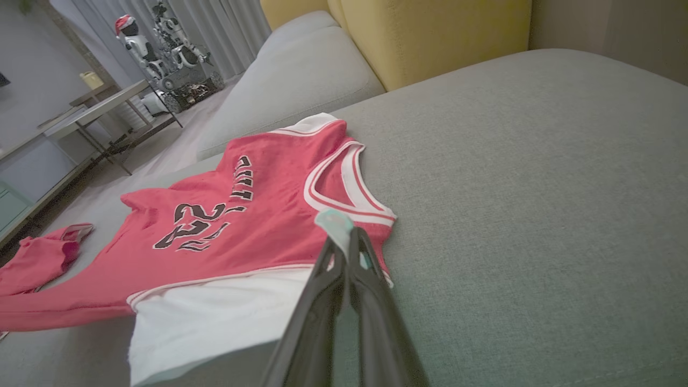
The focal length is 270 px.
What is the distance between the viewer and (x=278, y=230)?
0.243m

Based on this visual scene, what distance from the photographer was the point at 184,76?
2924 mm

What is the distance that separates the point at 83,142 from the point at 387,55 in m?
2.816

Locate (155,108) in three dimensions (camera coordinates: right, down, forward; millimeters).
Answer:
(-2276, -1281, 3124)

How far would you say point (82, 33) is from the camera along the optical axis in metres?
2.671

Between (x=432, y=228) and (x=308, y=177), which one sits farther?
(x=308, y=177)

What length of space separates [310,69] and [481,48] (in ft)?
1.603

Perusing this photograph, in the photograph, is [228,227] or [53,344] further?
[53,344]

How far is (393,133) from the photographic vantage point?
1.144 ft

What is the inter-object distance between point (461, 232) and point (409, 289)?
0.067m

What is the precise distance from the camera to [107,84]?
2.458m

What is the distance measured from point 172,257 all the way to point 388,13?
582 mm

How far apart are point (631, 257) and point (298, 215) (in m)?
0.256

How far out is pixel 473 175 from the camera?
0.258 metres

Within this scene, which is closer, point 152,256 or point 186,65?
point 152,256

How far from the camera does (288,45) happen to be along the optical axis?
1248mm

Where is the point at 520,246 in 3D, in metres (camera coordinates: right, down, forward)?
(0.135, 0.024, 0.202)

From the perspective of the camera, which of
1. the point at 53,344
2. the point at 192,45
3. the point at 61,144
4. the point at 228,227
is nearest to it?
the point at 228,227

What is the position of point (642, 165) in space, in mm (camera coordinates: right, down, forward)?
(249, -41, 209)

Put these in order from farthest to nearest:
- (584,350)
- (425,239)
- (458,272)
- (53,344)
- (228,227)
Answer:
(53,344) → (228,227) → (425,239) → (458,272) → (584,350)

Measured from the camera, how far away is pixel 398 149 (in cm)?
32.1

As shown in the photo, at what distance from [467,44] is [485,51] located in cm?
4.6

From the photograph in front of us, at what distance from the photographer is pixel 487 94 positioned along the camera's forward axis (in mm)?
353
